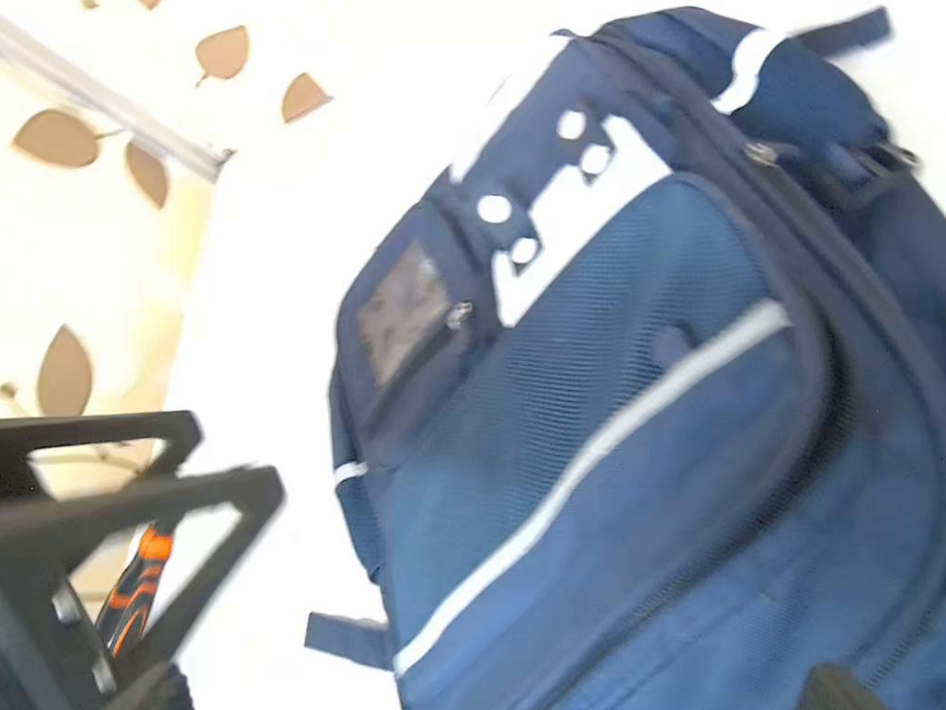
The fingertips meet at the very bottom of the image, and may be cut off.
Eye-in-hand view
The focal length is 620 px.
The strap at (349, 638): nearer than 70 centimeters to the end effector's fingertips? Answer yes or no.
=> Yes.
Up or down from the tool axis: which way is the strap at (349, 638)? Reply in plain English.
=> For pointing at the strap at (349, 638), the required vertical shift in the gripper's frame is down.
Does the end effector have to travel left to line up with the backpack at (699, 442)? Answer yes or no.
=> No.
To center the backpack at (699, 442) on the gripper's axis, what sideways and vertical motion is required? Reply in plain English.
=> In gripper coordinates, pointing the fingers straight at the backpack at (699, 442) calls for a shift of 7.2 centimeters right and 3.1 centimeters down.
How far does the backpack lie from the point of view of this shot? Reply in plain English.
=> Seen from the camera, the backpack lies at a depth of 21.0 centimeters.
